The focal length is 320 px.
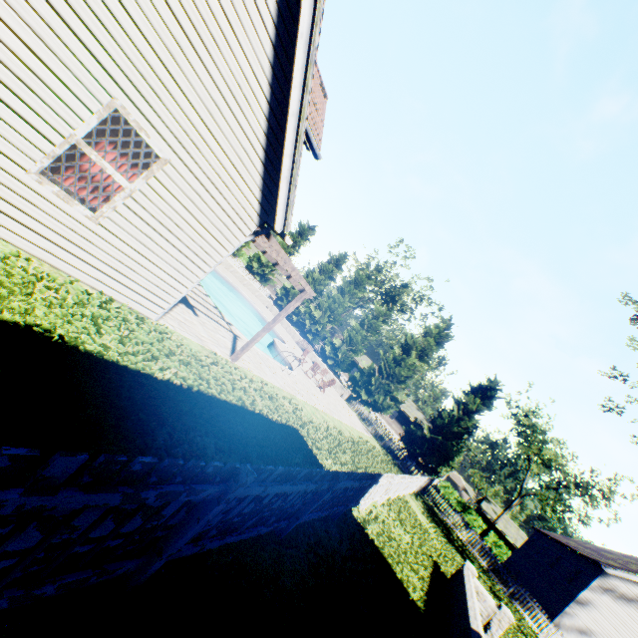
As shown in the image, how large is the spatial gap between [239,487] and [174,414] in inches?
94.6

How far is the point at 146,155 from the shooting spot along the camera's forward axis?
5.25 m

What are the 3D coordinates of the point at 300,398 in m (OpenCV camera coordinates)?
(-0.80, 3.42, 13.77)

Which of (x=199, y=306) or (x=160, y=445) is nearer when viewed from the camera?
(x=160, y=445)

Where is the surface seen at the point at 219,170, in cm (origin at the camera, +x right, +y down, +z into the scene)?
(-178, -266, 573)

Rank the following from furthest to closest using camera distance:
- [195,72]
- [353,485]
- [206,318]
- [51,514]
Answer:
[206,318]
[353,485]
[195,72]
[51,514]

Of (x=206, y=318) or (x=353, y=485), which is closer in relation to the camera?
(x=353, y=485)

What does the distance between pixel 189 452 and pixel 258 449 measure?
219 cm

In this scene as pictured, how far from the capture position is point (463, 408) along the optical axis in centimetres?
3019

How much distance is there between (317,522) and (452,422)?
2666cm

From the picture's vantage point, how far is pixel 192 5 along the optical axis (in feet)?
13.8

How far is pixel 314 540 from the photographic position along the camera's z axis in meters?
5.59

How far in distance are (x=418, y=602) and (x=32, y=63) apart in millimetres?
11600

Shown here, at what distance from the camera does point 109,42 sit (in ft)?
13.1

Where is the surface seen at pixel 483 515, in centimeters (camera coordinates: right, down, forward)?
(2457, 2932, 4750)

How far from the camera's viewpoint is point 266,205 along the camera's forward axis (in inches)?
265

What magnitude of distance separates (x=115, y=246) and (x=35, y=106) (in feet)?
6.80

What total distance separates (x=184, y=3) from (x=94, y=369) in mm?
4827

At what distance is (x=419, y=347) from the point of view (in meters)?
32.0

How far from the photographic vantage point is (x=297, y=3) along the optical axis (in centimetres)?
487

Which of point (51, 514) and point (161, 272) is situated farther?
point (161, 272)

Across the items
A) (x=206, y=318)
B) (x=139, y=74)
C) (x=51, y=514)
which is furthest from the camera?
(x=206, y=318)

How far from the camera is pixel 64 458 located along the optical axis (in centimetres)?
138
